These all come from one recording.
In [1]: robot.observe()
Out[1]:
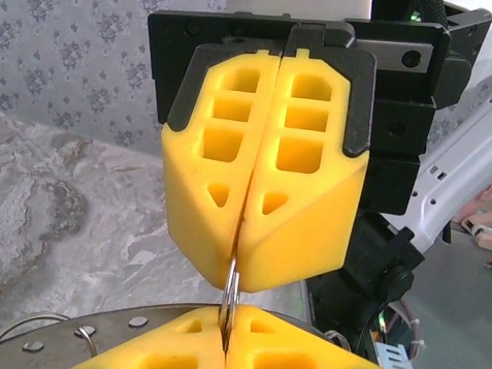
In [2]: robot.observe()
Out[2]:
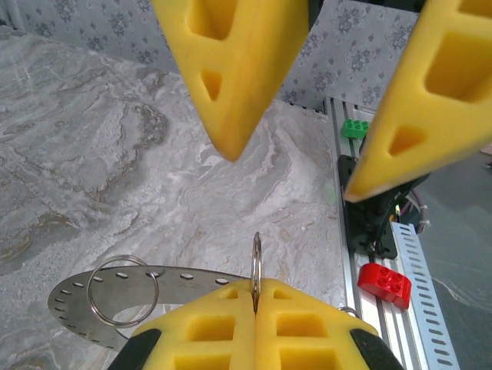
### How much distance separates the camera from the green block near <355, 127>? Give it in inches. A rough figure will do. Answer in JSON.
{"result_in": 23}

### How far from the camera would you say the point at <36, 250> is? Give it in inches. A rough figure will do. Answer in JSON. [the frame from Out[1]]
{"result_in": 17}

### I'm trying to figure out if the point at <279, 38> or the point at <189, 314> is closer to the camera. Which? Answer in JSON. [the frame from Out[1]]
{"result": "point at <189, 314>"}

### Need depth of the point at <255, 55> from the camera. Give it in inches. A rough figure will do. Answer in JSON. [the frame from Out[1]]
{"result_in": 5}

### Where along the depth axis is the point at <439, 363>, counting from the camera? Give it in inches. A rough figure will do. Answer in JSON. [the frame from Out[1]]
{"result_in": 20}

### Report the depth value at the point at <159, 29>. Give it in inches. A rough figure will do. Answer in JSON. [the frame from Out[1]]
{"result_in": 5}

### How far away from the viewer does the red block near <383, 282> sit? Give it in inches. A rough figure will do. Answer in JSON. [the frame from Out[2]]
{"result_in": 14}

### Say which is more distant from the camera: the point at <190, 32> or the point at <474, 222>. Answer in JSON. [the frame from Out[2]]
{"result": "point at <474, 222>"}

